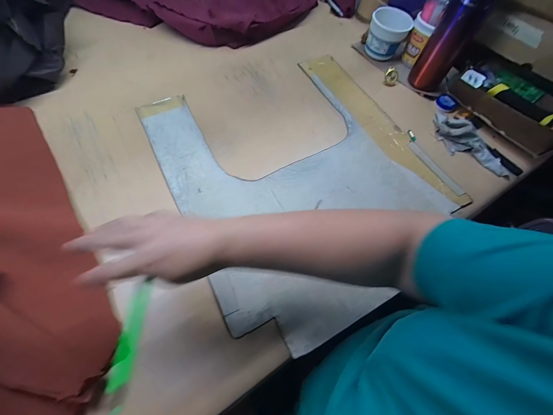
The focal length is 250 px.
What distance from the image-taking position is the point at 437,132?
0.53 m

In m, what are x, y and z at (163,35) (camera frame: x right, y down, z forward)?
(-0.272, -0.414, 0.614)

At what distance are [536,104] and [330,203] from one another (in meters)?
0.48

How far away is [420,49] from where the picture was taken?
1.880ft

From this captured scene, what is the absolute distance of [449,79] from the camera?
0.56 metres

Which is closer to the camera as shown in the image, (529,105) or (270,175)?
(270,175)

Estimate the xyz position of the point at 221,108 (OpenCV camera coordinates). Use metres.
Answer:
(-0.112, -0.201, 0.517)

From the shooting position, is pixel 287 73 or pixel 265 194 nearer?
pixel 265 194

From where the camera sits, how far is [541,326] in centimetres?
14.7

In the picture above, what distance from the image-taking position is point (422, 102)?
0.56 metres

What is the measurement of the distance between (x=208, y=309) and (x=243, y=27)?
572mm

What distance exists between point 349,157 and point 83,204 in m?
0.45

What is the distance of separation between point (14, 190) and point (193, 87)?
0.36 m

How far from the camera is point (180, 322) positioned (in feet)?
1.08

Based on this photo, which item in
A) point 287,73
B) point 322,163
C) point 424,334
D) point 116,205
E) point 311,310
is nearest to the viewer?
point 424,334

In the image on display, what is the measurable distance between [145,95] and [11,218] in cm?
31.7

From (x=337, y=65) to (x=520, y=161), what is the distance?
42.3 centimetres

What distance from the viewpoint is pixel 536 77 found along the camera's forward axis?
481 mm

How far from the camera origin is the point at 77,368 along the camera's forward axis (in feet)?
0.95

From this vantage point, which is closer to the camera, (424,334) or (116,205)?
(424,334)

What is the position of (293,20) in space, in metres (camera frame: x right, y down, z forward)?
(0.045, -0.486, 0.661)

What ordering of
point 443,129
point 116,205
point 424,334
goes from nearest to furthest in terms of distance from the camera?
point 424,334
point 116,205
point 443,129

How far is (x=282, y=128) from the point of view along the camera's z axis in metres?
0.50
